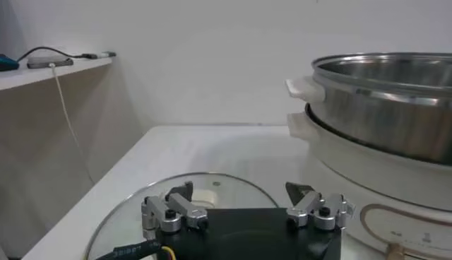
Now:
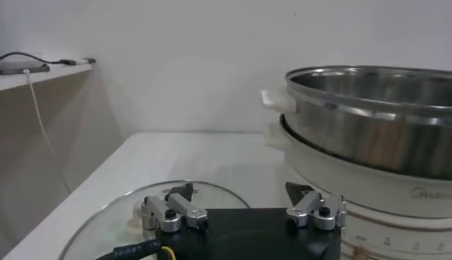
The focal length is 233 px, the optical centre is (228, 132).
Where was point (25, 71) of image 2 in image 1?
[50, 64]
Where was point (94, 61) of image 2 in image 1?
[114, 55]
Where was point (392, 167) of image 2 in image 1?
[434, 157]
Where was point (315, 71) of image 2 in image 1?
[343, 59]
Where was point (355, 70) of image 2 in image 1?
[388, 57]
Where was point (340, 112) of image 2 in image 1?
[374, 99]
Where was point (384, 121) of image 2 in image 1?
[424, 107]
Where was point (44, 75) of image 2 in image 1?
[68, 68]
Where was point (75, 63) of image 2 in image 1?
[97, 57]
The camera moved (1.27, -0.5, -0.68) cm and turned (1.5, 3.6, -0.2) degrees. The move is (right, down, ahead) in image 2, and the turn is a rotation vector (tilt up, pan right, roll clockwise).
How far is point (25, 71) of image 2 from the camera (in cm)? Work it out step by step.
In image 1: (50, 64)
Lens distortion: small
Corrected for the turn = (50, 64) rotated by (-1.5, -3.6, 0.2) degrees = (27, 67)
Disparity in y = 67 − 71 = -4 px, too small to triangulate
Depth by eye ≈ 46.0 cm
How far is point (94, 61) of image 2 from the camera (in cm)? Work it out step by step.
In image 1: (114, 55)
Lens distortion: small
Corrected for the turn = (114, 55) rotated by (-1.5, -3.6, 0.2) degrees = (97, 59)
Disparity in x = 97 − 94 = 3 px, too small to triangulate
Depth by eye ≈ 64.2 cm
